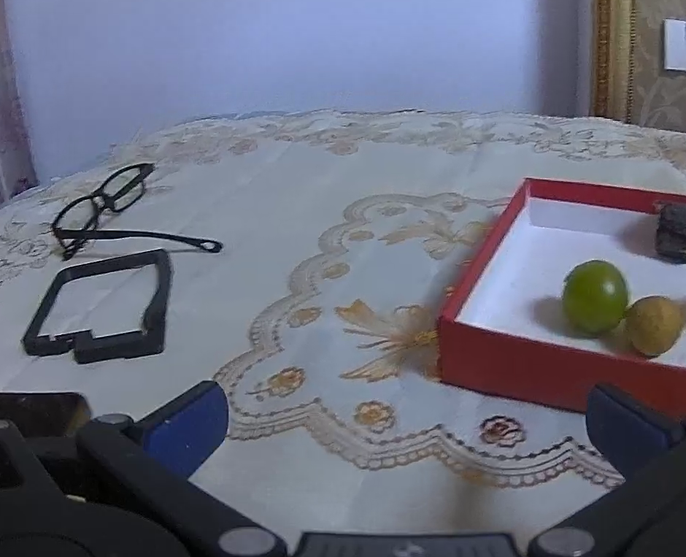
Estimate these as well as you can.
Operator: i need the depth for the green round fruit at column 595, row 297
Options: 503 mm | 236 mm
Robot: 236 mm
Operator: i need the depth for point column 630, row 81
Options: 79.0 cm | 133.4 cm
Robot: 79.0 cm
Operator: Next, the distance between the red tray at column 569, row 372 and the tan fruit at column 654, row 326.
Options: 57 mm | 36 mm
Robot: 57 mm
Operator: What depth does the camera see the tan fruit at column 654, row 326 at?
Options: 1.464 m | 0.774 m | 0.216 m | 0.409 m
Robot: 0.216 m
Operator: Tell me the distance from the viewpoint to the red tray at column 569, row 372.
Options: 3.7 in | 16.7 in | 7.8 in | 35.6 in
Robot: 7.8 in
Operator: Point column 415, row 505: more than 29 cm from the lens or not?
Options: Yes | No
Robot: No
